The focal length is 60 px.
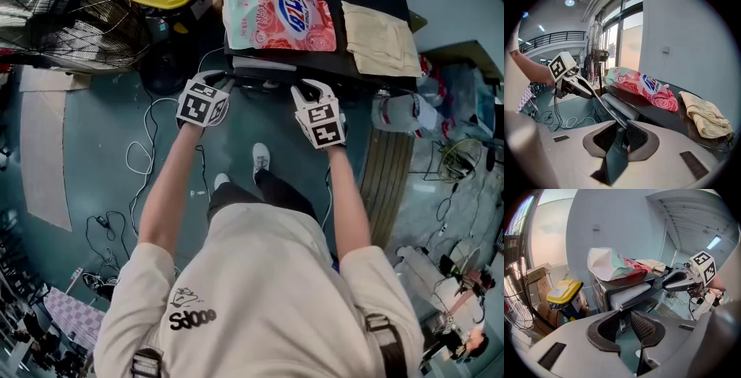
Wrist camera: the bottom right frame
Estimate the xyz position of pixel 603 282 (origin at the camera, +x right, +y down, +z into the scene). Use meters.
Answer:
(-0.052, -0.002, 0.142)

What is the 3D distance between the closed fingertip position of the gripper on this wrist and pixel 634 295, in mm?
45

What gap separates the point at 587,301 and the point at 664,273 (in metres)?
0.998

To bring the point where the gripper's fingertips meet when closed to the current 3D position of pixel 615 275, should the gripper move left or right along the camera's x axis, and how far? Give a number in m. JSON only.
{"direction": "left", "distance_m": 0.028}

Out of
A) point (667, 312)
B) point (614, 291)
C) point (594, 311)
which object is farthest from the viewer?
point (667, 312)

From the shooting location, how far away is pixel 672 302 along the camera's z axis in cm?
161.5

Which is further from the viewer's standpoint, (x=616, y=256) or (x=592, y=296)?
(x=592, y=296)

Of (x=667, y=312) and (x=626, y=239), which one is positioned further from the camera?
(x=667, y=312)

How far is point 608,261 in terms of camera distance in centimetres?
11.9

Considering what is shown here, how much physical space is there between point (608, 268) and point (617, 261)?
1.04 inches

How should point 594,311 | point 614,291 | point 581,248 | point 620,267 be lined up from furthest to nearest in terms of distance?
point 594,311 → point 581,248 → point 614,291 → point 620,267

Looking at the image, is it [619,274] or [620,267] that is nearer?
[620,267]

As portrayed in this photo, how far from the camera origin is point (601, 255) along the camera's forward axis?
13.1 centimetres

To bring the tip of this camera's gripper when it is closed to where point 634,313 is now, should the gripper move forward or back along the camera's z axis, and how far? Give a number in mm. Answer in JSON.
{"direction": "back", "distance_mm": 21}

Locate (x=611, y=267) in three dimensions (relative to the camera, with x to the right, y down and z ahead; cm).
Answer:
(-2.7, -3.4, 11.7)

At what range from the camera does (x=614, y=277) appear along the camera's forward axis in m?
0.141

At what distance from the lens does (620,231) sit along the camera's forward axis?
655 mm

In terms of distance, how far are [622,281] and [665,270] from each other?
45.4cm

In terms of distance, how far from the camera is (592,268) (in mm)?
162

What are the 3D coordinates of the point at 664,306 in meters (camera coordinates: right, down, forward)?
(1.229, 0.689, 1.393)

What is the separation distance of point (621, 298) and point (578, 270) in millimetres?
784

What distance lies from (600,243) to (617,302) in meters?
0.810

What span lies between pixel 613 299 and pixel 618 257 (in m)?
0.105

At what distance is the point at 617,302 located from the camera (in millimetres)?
126

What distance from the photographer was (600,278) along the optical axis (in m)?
0.145

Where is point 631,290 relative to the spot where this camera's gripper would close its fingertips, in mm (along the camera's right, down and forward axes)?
(14, -34, 40)

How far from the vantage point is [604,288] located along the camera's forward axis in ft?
0.415
